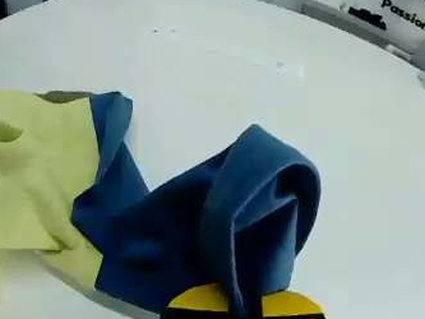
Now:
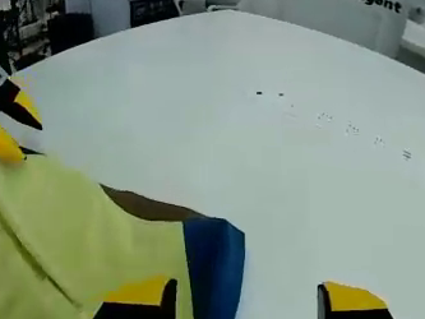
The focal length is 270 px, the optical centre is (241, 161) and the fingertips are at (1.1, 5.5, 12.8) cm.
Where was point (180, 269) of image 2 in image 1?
[89, 132]
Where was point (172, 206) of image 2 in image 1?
[80, 93]
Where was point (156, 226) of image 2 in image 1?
[70, 104]
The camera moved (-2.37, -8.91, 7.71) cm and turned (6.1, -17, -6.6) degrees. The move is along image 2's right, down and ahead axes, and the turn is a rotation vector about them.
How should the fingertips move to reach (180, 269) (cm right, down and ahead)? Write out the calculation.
Same point in image 1: (89, 132)
Lens distortion: too large to triangulate
Depth by eye: about 16.5 cm
Right of the camera: about -4.0 cm
Down from the camera: about 7.2 cm
Offset = (right, down, depth) - fingertips = (-4.0, 7.2, 16.5) - (1.1, 5.5, 12.8) = (-5.1, 1.7, 3.7) cm
Between the fingers? no
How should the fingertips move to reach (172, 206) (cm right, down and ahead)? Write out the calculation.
Same point in image 1: (80, 93)
Lens distortion: too large to triangulate
Depth by eye: about 20.8 cm
Right of the camera: about -5.5 cm
Down from the camera: about 3.6 cm
Offset = (right, down, depth) - fingertips = (-5.5, 3.6, 20.8) - (1.1, 5.5, 12.8) = (-6.6, -1.9, 8.0) cm
Between the fingers? no
